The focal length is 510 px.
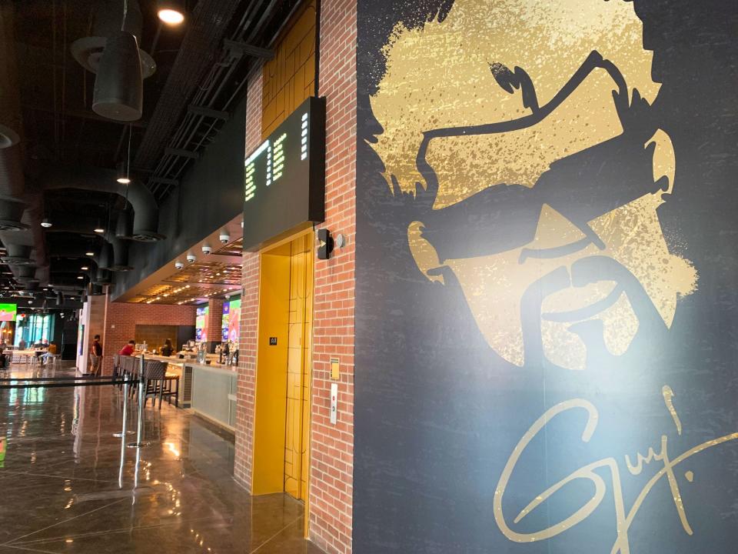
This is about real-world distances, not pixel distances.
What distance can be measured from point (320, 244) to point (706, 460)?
8.53 feet

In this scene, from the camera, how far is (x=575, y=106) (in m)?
2.66

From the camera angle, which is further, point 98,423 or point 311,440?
point 98,423

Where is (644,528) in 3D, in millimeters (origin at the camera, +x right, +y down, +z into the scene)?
(1247, 1139, 2305)

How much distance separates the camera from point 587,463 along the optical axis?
2.47m

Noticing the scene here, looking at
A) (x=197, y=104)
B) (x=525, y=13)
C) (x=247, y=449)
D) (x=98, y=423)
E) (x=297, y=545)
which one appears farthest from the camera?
(x=98, y=423)

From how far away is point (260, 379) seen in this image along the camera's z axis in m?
4.98

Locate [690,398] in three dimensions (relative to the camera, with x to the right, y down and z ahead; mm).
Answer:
(1426, 540, 2258)

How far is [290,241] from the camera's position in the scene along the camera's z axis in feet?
16.3

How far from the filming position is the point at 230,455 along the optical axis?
20.8 ft

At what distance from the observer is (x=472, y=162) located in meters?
2.98

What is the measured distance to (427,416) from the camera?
9.87 feet

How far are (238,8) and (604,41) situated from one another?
3.67 meters

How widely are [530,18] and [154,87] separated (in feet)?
18.1

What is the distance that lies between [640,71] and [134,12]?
3772mm

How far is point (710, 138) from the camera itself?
7.54 feet

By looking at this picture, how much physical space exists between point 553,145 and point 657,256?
0.78 metres

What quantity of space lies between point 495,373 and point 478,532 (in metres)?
0.85

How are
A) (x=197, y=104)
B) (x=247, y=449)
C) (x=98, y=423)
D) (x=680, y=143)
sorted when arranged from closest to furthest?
(x=680, y=143), (x=247, y=449), (x=197, y=104), (x=98, y=423)

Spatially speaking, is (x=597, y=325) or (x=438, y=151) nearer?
(x=597, y=325)

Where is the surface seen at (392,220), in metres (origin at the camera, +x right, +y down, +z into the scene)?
(0.15, -0.36, 3.25)

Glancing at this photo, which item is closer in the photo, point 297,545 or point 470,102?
point 470,102

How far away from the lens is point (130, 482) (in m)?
5.04
